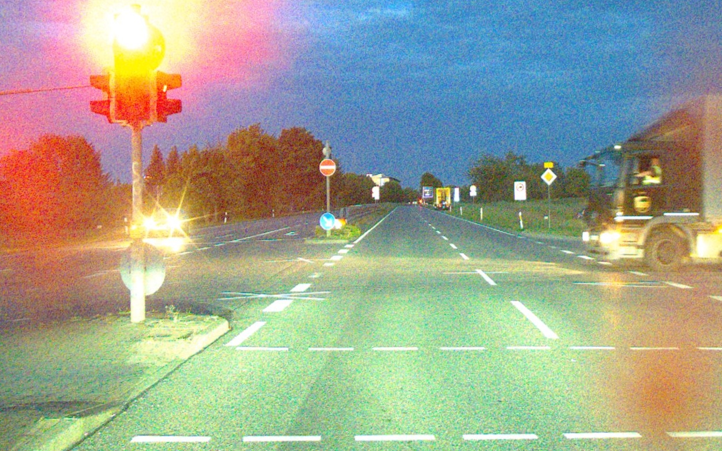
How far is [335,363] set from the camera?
29.4 ft

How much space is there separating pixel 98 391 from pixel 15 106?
30731 millimetres

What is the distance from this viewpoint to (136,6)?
10.8 metres

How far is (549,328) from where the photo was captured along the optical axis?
11.3 m

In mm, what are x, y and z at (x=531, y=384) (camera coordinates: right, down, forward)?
(1431, 1274, 7771)

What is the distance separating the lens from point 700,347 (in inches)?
388

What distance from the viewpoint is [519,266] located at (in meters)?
22.7

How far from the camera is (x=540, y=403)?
7.08m

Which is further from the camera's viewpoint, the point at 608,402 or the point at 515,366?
the point at 515,366

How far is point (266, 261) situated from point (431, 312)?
12.5 metres

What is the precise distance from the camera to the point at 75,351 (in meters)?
9.41

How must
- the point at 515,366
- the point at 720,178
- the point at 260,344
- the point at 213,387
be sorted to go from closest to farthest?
the point at 213,387 → the point at 515,366 → the point at 260,344 → the point at 720,178

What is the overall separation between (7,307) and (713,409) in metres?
11.3

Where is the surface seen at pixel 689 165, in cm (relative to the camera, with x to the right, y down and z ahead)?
(772, -134, 2148)

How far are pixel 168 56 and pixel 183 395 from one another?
4691 millimetres

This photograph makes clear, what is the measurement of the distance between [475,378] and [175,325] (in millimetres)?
3984

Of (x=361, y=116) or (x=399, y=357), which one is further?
(x=361, y=116)

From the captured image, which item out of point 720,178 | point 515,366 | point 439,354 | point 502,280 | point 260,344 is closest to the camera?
point 515,366

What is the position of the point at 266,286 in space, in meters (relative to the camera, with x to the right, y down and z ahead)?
(-1.70, 1.06, 17.15)

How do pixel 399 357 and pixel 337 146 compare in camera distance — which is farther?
pixel 337 146

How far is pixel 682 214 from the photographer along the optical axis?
70.4 ft

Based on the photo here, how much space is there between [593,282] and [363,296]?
531 cm

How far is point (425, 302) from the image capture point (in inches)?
562
